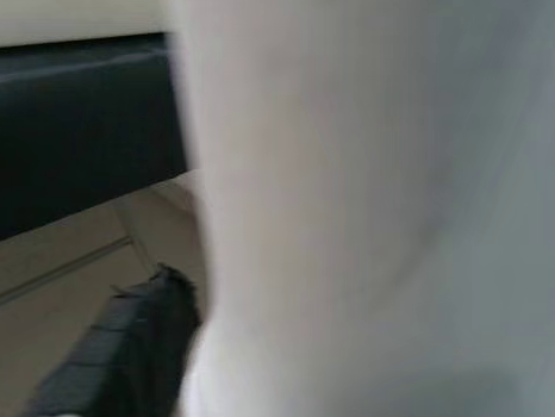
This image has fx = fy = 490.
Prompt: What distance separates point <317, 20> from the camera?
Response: 5.2 centimeters

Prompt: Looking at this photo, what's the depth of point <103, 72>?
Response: 34.9 centimeters

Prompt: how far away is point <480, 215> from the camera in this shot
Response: 5.9 centimeters

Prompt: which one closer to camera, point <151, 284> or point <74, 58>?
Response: Point <151, 284>

